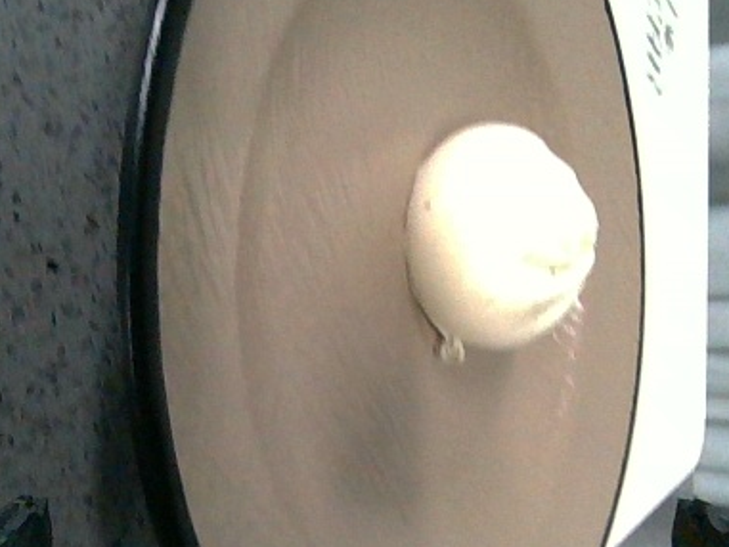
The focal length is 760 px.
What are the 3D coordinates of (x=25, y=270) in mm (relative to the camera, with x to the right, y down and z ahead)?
(-61, -1, 132)

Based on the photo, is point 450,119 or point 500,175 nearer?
point 500,175

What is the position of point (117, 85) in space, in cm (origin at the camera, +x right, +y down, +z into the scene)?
(-4.9, -3.8, 15.2)

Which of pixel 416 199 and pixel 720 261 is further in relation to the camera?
pixel 720 261

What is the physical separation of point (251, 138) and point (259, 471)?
58mm

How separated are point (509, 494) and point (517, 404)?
1.11 inches

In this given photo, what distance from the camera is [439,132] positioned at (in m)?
0.21

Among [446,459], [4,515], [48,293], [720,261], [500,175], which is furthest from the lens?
[720,261]

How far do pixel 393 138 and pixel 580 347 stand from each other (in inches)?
4.10

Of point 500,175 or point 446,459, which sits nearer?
point 500,175

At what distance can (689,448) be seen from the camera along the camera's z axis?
50.0 cm

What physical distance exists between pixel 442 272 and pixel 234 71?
82 millimetres

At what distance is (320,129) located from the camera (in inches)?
6.70

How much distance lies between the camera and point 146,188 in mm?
96

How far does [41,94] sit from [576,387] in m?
0.18

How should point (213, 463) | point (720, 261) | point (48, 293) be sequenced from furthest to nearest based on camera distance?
point (720, 261)
point (48, 293)
point (213, 463)

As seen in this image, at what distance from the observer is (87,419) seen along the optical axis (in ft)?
0.46

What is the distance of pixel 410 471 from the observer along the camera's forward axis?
19.1 cm

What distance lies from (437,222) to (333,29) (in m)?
0.05

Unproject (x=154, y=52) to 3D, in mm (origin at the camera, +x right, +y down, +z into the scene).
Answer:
(-27, -28, 99)

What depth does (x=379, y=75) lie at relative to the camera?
18.7 centimetres

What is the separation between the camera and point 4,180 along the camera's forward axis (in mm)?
130

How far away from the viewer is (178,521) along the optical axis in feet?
0.32
